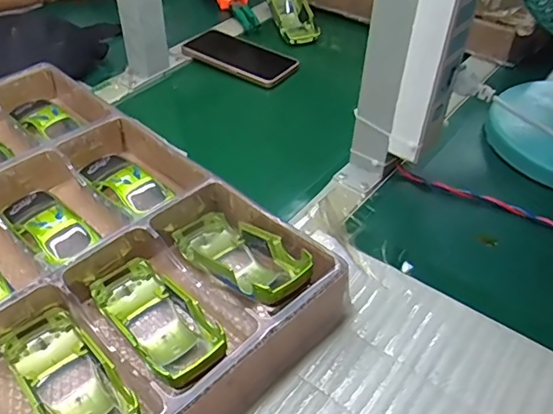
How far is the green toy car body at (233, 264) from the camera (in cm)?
41.9
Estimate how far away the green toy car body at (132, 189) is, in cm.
48.8
